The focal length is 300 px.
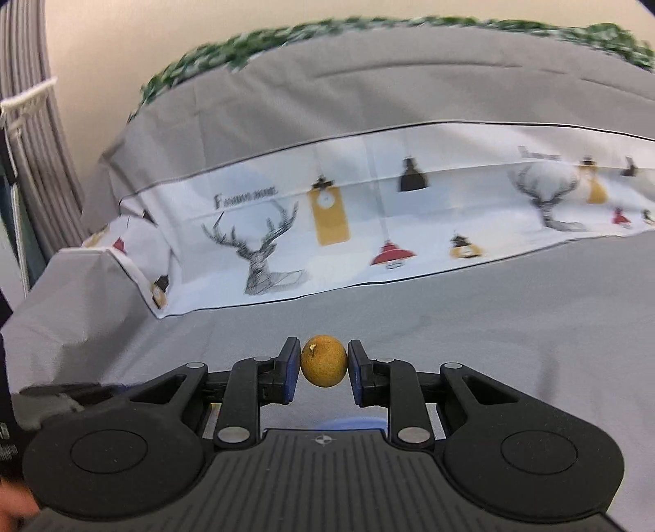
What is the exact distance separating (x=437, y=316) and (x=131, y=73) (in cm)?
102.7

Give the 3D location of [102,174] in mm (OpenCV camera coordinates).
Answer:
(-559, -254, 605)

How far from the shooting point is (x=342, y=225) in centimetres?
59.0

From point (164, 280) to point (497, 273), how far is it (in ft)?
2.06

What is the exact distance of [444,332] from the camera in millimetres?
383

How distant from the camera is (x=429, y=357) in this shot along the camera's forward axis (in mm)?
355

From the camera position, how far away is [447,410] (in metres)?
0.08

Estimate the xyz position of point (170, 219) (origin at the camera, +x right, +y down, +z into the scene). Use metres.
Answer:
(-0.317, -0.114, 0.579)

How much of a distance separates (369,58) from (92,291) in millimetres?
635

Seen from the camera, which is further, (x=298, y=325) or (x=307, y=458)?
(x=298, y=325)

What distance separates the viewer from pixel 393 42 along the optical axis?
46.4cm

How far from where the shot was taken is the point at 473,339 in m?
0.36

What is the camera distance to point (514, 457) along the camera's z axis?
0.142 feet

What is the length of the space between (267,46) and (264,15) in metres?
0.20

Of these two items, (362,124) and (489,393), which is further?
(362,124)

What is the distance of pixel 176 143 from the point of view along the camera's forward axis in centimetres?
55.3

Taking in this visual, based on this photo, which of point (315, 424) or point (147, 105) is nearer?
point (315, 424)

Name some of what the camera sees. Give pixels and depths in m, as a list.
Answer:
- small yellow fruit [324,360]: 0.133 m
